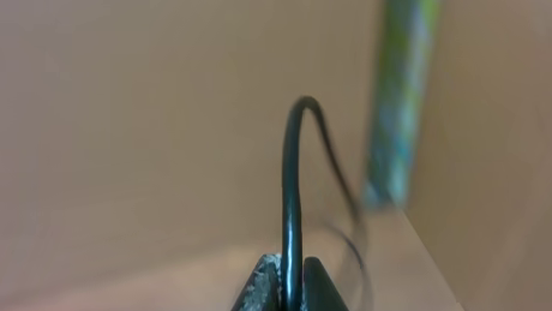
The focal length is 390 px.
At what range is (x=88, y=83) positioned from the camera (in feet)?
1.331

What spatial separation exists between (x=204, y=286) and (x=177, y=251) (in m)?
0.067

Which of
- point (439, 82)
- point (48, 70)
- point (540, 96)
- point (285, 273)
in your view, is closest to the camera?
point (285, 273)

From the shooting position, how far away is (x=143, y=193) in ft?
1.706

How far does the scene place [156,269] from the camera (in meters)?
0.616

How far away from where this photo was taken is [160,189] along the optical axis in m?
0.520

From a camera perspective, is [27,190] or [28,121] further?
[27,190]

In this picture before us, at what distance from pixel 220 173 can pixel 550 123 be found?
374 millimetres

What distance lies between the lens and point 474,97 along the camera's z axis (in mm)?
393

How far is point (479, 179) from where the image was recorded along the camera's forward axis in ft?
1.367

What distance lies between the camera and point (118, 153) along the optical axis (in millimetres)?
471

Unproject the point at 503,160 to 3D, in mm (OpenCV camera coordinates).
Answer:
(225, 5, 371)

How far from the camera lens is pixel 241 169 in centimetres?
52.8

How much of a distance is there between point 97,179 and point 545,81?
1.586 ft

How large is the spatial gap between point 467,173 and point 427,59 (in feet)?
0.481

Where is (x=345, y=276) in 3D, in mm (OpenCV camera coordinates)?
(102, 177, 575)

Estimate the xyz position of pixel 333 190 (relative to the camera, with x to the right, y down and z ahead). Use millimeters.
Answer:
(88, 53, 598)

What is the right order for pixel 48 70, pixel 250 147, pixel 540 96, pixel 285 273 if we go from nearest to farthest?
pixel 285 273, pixel 540 96, pixel 48 70, pixel 250 147

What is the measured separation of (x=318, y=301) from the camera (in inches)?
2.76

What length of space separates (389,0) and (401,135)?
0.211m

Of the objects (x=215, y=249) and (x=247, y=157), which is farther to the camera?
(x=215, y=249)

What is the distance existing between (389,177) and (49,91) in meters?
0.479

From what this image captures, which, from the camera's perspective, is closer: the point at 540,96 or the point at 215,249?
the point at 540,96
